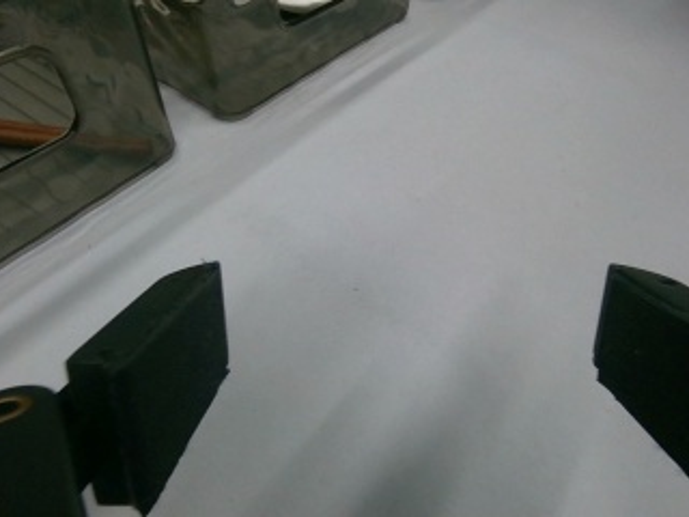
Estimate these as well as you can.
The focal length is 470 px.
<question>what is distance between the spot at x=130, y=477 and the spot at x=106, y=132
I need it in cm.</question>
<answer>14.0 cm</answer>
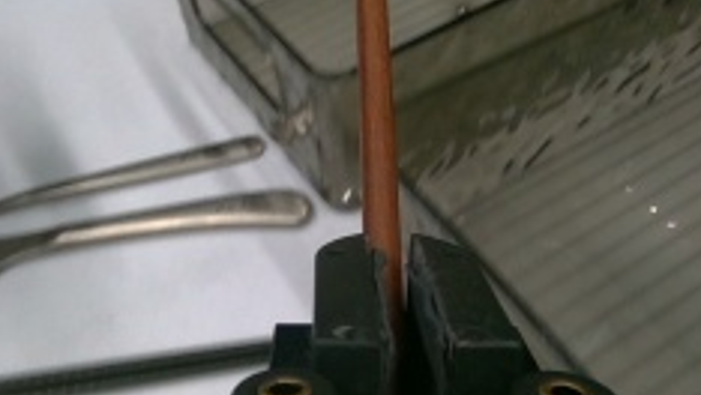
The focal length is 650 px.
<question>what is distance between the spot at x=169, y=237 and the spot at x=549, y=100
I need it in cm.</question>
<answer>16.4 cm</answer>
